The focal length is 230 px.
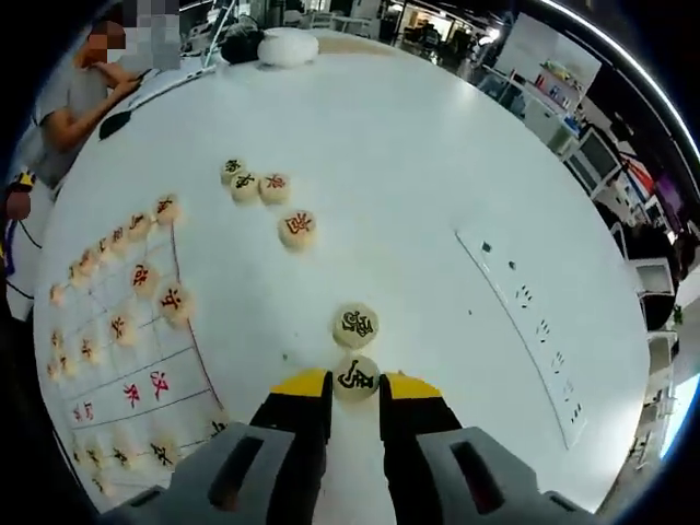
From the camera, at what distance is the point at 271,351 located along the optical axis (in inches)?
5.03

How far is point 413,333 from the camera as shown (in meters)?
0.147

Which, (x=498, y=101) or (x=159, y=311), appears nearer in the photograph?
(x=159, y=311)

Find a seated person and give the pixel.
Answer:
(78, 100)

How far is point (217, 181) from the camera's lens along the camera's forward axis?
0.585 feet

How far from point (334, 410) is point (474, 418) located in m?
0.102

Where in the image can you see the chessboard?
[111, 360]

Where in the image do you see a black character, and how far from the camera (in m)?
(354, 376), 0.112 m

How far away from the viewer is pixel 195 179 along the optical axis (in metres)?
0.176

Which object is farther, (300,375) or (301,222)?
(301,222)

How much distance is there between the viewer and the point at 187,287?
0.436ft

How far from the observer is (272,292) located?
5.68 inches

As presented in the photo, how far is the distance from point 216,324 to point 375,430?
4.79 inches

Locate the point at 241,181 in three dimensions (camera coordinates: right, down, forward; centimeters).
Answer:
(-9.5, -6.9, 16.7)

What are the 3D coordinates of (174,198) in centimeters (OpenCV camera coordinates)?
(-15.7, -5.7, 15.0)

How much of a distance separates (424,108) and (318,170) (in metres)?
0.258

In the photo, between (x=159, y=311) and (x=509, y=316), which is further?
(x=509, y=316)

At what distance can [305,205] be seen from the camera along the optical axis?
179mm

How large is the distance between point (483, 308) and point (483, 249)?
0.059 m

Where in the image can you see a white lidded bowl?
(287, 46)

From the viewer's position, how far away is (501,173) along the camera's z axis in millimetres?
265
